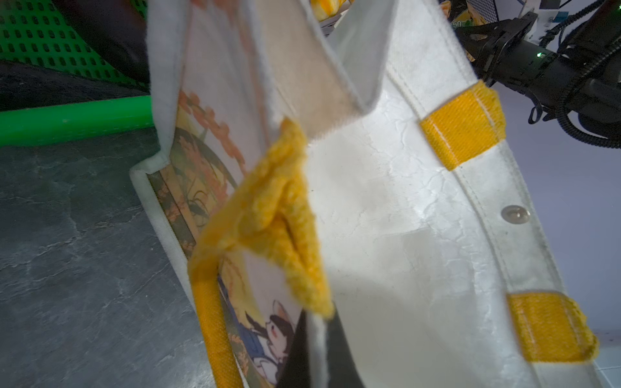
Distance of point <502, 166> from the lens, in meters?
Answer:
0.134 meters.
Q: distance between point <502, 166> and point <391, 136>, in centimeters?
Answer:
6.8 centimeters.
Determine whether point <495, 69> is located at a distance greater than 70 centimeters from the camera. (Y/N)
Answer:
N.
